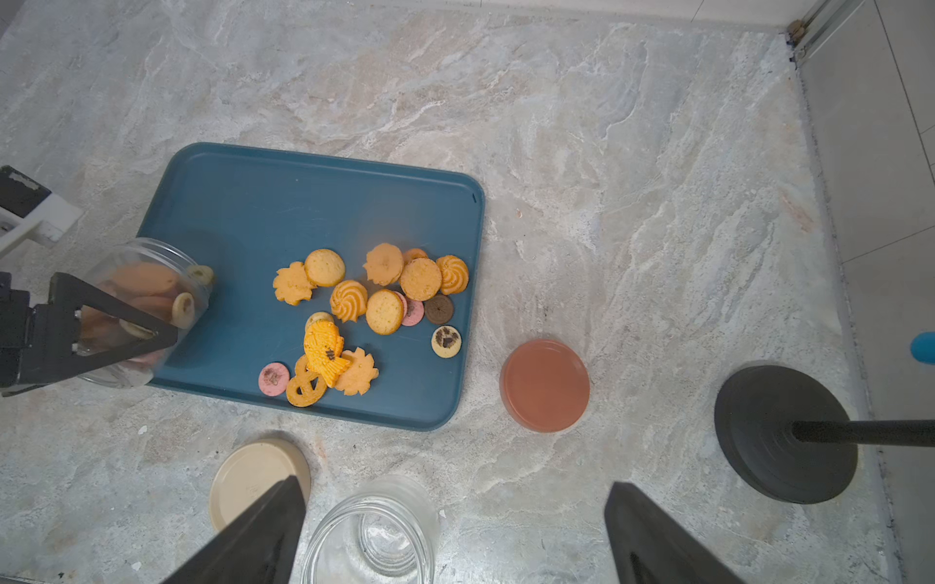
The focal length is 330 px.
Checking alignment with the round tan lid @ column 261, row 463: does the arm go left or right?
Pretty sure it's left.
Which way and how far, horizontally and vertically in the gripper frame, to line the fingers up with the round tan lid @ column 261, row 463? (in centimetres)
Move 17.7 centimeters to the left and 16.3 centimeters down.
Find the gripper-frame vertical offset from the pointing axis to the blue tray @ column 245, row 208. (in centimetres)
1.6 centimeters up in the tool frame.
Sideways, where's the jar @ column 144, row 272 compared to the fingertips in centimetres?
It's 27.7 centimeters to the left.
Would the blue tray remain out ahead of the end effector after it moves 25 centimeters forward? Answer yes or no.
yes
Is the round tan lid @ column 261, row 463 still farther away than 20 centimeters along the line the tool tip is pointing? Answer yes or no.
no
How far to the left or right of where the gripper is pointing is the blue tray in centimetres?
24.8 centimeters to the left, approximately.
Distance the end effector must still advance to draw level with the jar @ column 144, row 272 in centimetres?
21.0 centimeters from the fingertips.
